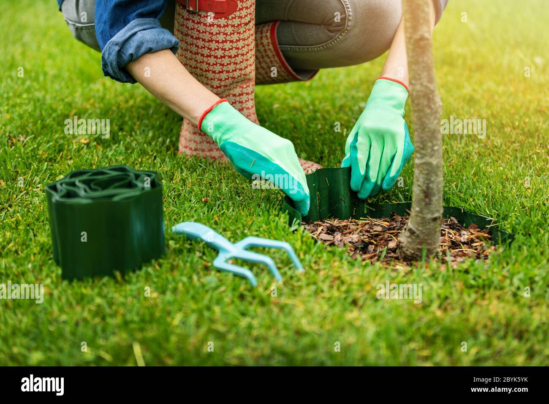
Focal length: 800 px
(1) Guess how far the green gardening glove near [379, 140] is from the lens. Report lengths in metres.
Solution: 1.360 metres
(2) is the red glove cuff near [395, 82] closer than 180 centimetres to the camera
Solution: yes
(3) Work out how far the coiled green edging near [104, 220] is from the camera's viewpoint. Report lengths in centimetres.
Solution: 110.5 centimetres
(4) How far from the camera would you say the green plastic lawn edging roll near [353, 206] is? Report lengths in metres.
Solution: 1.388 metres
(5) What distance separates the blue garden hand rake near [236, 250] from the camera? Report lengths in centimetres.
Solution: 117.2 centimetres
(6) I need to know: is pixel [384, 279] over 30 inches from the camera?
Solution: yes
